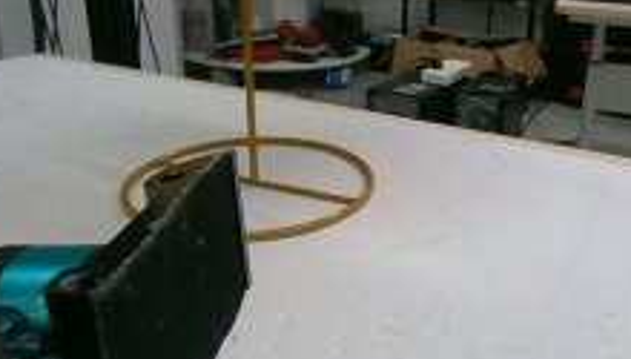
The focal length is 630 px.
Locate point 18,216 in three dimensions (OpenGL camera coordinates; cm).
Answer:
(-16.5, -2.0, -38.8)

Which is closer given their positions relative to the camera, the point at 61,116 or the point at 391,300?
the point at 391,300

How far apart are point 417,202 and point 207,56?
8.725ft

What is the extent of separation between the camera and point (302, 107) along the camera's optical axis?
582 mm

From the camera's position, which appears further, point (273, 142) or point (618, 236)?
point (273, 142)

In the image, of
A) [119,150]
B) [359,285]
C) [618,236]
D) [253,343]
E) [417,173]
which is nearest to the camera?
[253,343]

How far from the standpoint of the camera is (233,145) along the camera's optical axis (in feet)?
1.61

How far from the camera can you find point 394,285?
1.002 ft

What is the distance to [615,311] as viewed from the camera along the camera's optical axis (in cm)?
27.5

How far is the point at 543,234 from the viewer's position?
348 mm

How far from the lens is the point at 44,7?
1.35 metres

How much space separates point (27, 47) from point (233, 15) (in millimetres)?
1365

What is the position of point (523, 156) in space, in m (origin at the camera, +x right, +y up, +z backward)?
(0.159, 0.017, -0.460)

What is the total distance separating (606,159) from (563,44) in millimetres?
2508

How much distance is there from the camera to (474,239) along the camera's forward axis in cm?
34.4

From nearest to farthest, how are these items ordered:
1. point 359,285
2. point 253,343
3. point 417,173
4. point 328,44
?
point 253,343 < point 359,285 < point 417,173 < point 328,44

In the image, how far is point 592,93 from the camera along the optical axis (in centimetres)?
171.6

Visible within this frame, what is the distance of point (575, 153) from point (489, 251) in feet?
0.59

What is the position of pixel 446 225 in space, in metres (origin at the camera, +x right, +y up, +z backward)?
(0.077, -0.027, -0.363)

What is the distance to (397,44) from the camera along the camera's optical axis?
9.324 ft

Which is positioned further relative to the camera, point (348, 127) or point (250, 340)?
point (348, 127)

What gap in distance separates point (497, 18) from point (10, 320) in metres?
3.34

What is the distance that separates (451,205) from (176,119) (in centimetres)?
27.0
